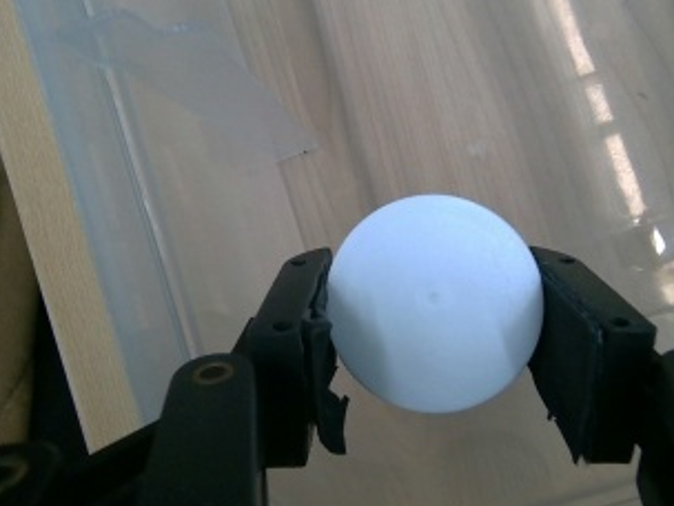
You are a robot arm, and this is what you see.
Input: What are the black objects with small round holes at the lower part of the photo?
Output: The gripper's fingers.
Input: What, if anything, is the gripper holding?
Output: The gripper is holding a smooth, round white object.
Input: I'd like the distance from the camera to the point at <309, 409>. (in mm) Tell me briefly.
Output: I'd say 73 mm.
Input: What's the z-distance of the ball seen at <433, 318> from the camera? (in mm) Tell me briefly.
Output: I'd estimate 76 mm.
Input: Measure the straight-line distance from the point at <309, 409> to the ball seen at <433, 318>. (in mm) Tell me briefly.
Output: Close to 24 mm.
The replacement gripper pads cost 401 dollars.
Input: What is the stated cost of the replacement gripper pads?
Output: The stated cost of the replacement gripper pads is 401 dollars.
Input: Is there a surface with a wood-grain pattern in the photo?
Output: Yes, there is.
